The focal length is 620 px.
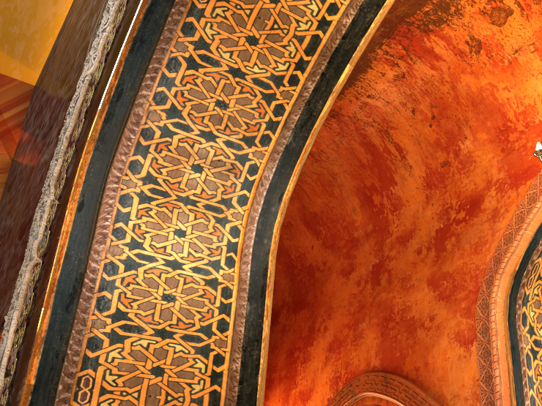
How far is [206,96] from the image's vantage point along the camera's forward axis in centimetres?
370

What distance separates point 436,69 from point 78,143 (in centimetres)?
305

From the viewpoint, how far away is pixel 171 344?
342 cm

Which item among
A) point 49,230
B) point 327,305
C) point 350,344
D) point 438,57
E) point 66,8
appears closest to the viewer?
point 49,230

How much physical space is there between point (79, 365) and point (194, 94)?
1504 mm

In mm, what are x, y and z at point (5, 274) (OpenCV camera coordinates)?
(-1847, 539, 5128)

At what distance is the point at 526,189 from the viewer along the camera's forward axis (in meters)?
4.92

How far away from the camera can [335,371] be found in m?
6.69

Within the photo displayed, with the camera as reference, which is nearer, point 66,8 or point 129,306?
point 129,306

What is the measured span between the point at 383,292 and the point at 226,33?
358cm

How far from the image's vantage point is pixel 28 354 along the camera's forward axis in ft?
10.5

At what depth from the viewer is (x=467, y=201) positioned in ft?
18.2

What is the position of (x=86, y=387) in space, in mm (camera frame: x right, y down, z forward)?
(-821, 864, 3155)

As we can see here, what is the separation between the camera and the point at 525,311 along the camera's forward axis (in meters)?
4.87

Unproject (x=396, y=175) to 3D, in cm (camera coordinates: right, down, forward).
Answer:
(125, -29, 633)

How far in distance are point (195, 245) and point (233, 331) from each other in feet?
1.74

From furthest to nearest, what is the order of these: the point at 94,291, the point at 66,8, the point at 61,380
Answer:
the point at 66,8 → the point at 94,291 → the point at 61,380

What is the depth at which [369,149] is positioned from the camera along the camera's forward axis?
21.2 ft

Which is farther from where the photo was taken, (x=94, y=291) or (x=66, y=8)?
(x=66, y=8)

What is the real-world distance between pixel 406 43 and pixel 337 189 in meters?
2.11

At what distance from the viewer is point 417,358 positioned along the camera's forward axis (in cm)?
553

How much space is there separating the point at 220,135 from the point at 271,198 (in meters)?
0.49
